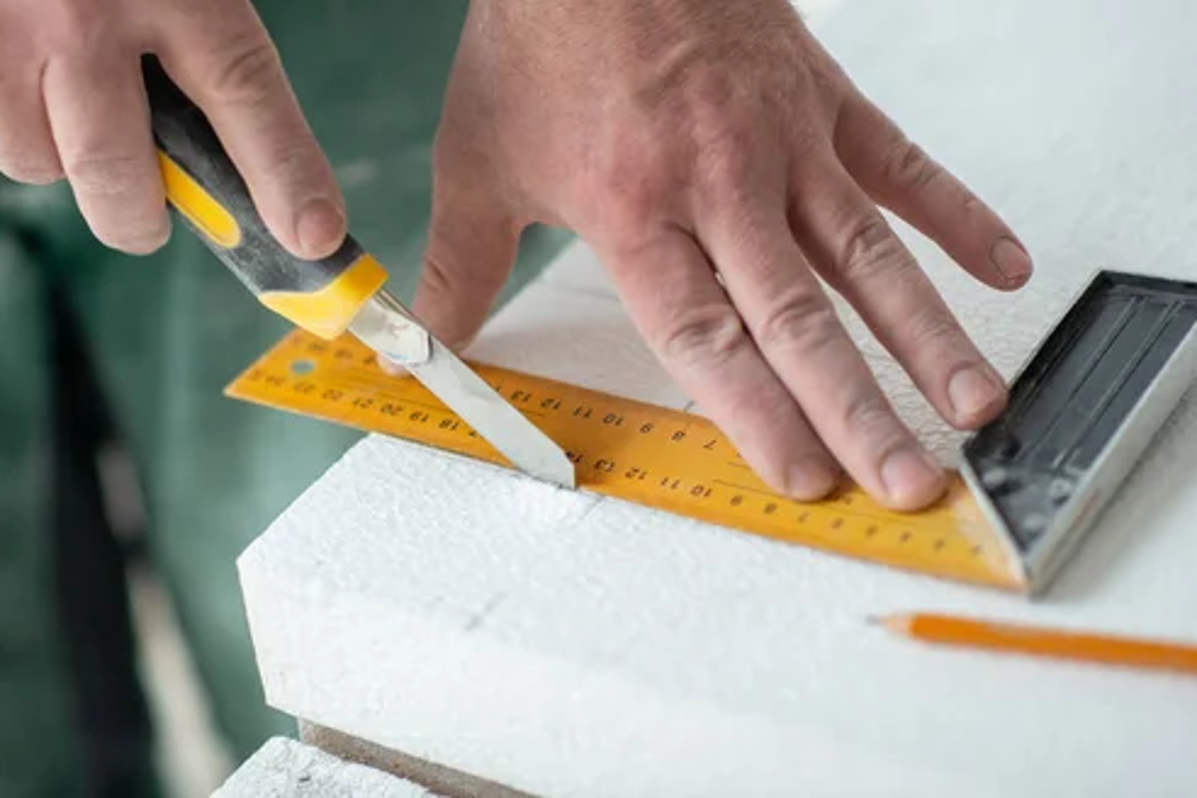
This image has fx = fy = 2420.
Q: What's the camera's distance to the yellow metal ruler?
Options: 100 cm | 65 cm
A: 65 cm
